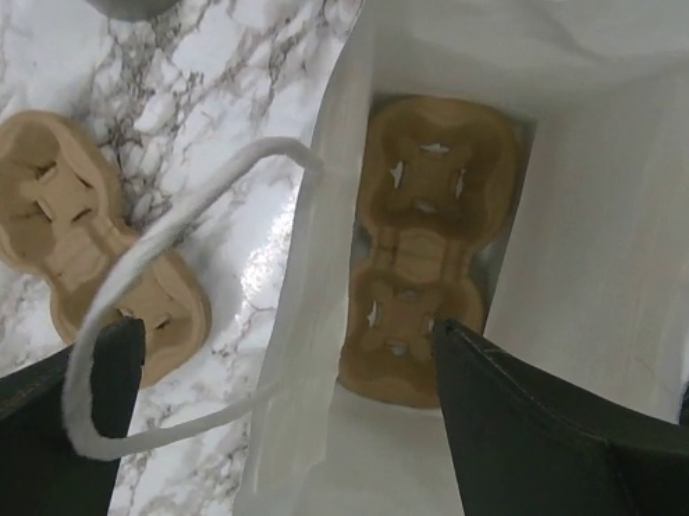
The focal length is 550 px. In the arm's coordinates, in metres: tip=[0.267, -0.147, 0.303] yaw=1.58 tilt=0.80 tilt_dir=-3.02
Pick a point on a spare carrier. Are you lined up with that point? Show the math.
Spare carrier: at (77, 239)
Where the gripper would land, going straight down: (345, 255)
Offset right in the image ≈ -0.190 m
Offset up in the image ≈ 0.015 m
Image right, in the arm's axes = (cos(yaw), sin(yaw)) = (cos(1.58), sin(1.58)) = (-0.009, 1.000)
Image up, in the arm's axes = (-sin(yaw), cos(yaw)) = (-1.000, -0.009)
Move = offset right * image right + offset up * image up = -0.190 * (-0.009, 1.000) + 0.015 * (-1.000, -0.009) = (-0.013, -0.190) m
New position = tip + move = (0.267, -0.147) + (-0.013, -0.190) = (0.254, -0.337) m
Length of the move = sqrt((-0.013)^2 + (-0.190)^2) = 0.190 m
Lined up (within 0.02 m)? 0.190 >= 0.02, so no
